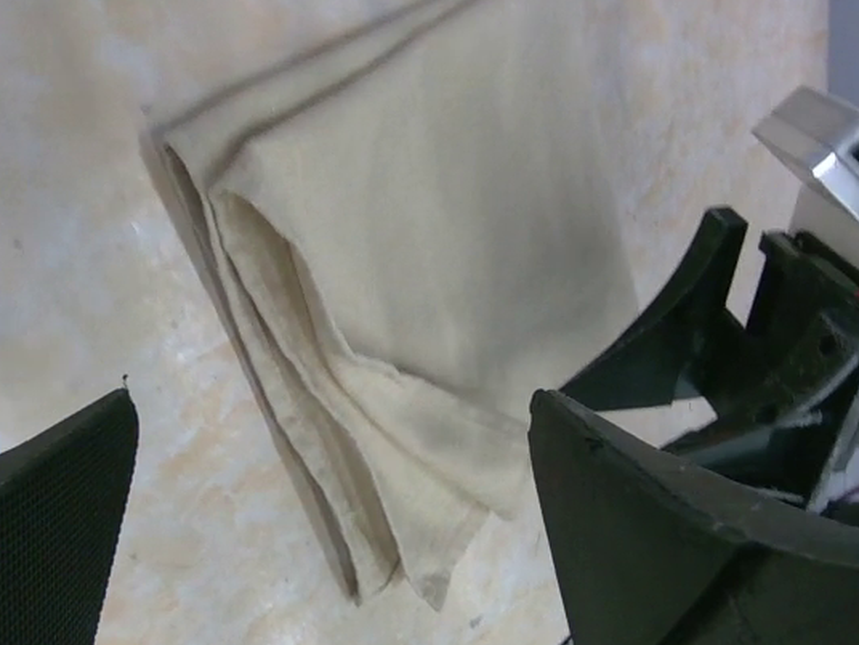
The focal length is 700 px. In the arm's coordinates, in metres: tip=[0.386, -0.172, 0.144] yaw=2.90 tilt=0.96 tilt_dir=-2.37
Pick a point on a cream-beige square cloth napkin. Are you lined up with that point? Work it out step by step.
Cream-beige square cloth napkin: pixel (390, 186)
Going straight down, the gripper lands at: (122, 345)
Offset right in the picture ≈ 0.125 m
Offset up in the picture ≈ 0.063 m
Picture right, in the arm's axes = (cos(yaw), sin(yaw)) = (cos(2.90), sin(2.90)) = (-0.971, 0.239)
Picture up, in the arm's axes = (-sin(yaw), cos(yaw)) = (-0.239, -0.971)
Move = offset right · picture right + offset up · picture up = 0.125 · (-0.971, 0.239) + 0.063 · (-0.239, -0.971) = (-0.136, -0.031) m
Target = tip + move = (0.386, -0.172) + (-0.136, -0.031) = (0.250, -0.203) m
Distance to move = √((-0.136)² + (-0.031)²) = 0.139 m
Lined up (within 0.02 m)? 0.139 ≥ 0.02, so no
